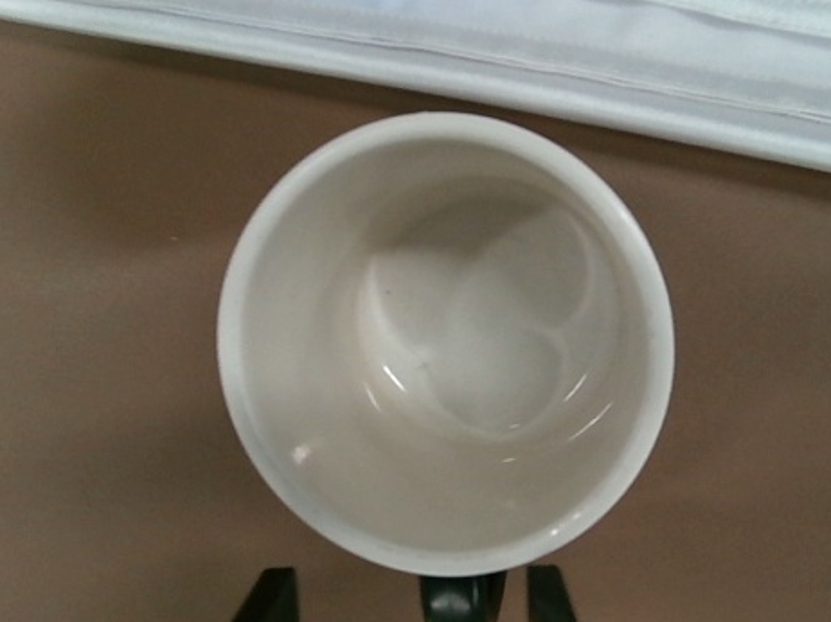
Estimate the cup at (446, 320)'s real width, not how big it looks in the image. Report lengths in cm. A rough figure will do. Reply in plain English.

Close to 9 cm.

